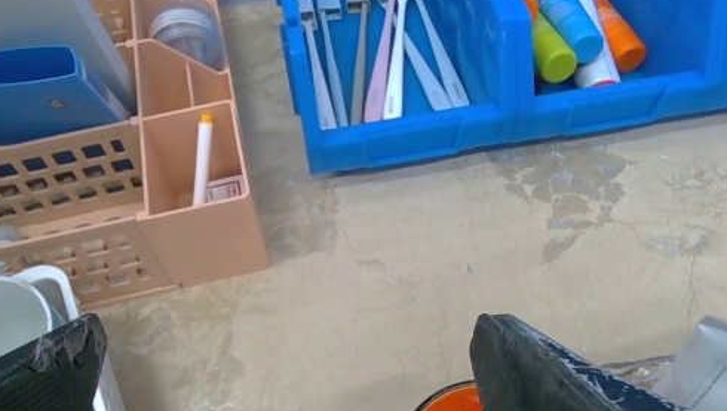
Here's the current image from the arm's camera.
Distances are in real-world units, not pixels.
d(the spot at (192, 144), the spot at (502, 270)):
9 inches
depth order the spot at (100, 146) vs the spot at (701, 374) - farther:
the spot at (100, 146)
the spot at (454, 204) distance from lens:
19 inches
